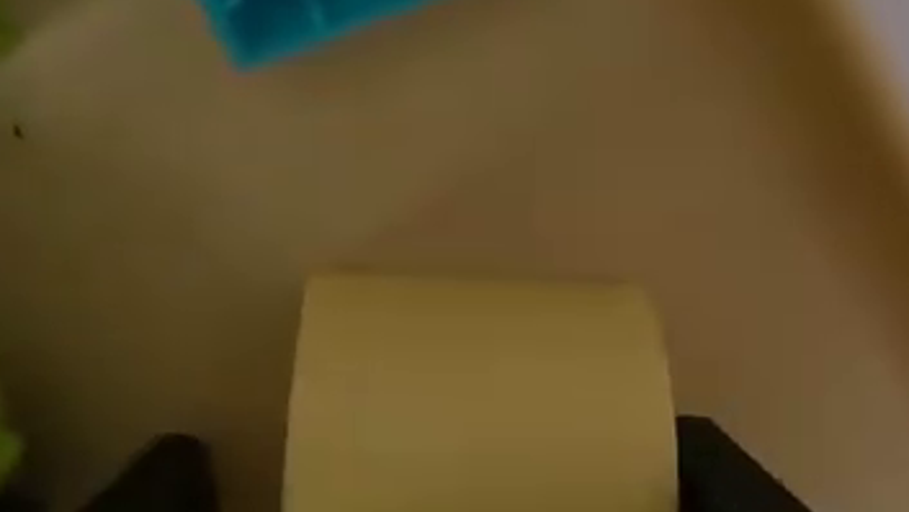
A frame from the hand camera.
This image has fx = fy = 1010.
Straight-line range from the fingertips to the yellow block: 1.3 cm.
